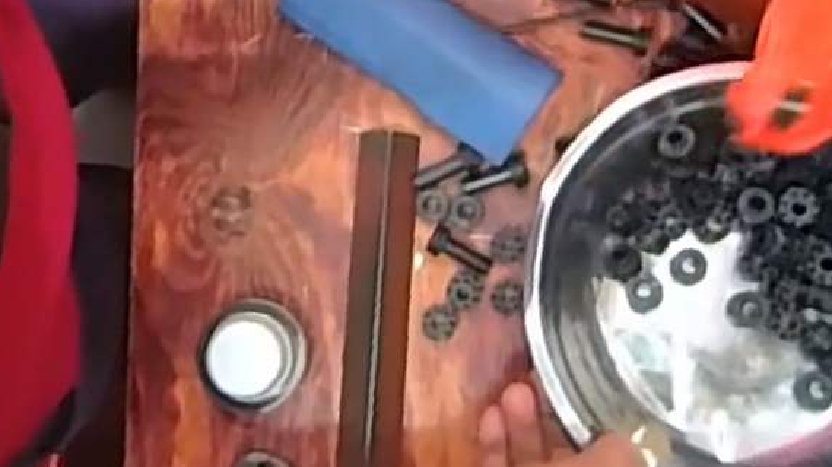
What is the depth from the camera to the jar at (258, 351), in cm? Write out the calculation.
Opposite edges: (251, 300), (251, 416)
Actual size parallel to the image plane ~ 6.4 cm
Apparent size = 416 - 300 = 116 px
Focal length ~ 1050 px
Distance = focal length * actual size / apparent size = 1050 * 6.4 / 116 = 57.9 cm
